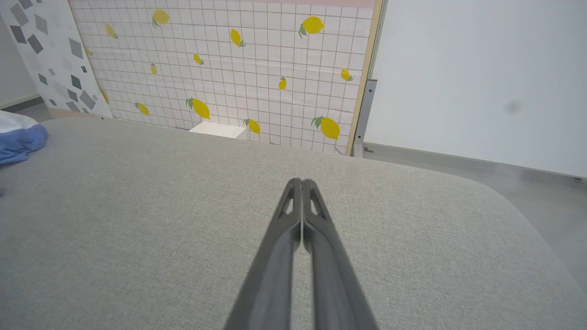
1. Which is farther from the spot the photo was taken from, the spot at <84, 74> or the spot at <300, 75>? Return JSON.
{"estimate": "spot at <84, 74>"}
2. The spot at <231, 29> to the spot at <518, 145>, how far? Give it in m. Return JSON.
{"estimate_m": 1.26}
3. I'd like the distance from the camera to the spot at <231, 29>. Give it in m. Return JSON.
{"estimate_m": 0.82}
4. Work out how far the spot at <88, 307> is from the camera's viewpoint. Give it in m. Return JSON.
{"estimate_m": 0.20}
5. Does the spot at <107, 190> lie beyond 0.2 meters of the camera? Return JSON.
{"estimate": true}
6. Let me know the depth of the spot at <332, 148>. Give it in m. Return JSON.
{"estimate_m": 0.97}
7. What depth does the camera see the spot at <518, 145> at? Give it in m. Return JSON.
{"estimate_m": 0.94}
